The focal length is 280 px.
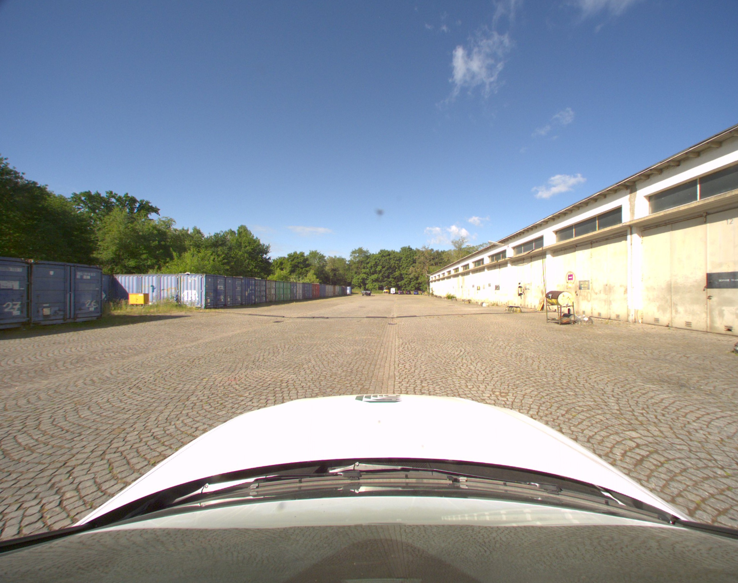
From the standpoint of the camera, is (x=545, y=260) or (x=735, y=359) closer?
(x=735, y=359)

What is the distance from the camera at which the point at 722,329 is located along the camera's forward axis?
26.3ft

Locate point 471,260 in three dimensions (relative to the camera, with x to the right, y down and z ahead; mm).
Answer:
(12108, -3558, 34288)

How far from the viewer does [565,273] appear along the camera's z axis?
610 inches

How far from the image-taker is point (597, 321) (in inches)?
453

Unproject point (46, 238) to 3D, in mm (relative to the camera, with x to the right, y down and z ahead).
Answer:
(-31578, -4913, 26594)

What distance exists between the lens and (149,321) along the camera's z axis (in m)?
13.5

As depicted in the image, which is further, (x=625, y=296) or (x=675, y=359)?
(x=625, y=296)

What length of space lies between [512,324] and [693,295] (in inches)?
210

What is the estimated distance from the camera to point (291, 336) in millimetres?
9294

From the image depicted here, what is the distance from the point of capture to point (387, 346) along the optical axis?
7.69 metres

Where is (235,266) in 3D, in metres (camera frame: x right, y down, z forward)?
(-26.85, -4.46, 53.65)

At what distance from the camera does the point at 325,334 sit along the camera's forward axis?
9782 mm

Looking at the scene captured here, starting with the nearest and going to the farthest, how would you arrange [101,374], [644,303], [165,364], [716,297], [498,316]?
[101,374], [165,364], [716,297], [644,303], [498,316]

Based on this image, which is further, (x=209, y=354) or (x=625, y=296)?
(x=625, y=296)

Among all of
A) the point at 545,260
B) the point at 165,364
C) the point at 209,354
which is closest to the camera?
the point at 165,364

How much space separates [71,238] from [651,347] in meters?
46.2

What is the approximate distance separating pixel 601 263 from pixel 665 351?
8231mm

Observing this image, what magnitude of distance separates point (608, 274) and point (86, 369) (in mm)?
17809

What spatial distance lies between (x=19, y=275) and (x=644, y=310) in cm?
2333

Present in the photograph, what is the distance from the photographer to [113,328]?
1086 cm

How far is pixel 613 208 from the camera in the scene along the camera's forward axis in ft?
39.5

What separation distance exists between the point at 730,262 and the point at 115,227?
5548 centimetres
